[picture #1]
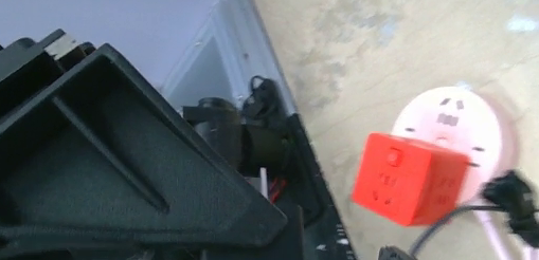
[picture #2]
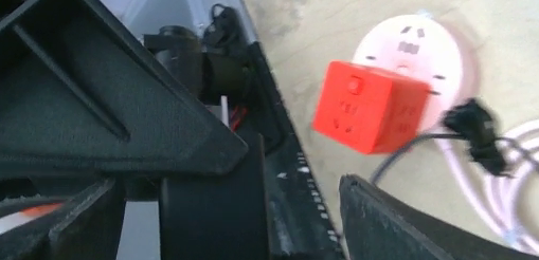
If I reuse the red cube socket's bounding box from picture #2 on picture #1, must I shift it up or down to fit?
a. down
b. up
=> a
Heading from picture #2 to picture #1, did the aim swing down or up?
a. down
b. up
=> b
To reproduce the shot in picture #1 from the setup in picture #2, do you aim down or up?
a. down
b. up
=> b
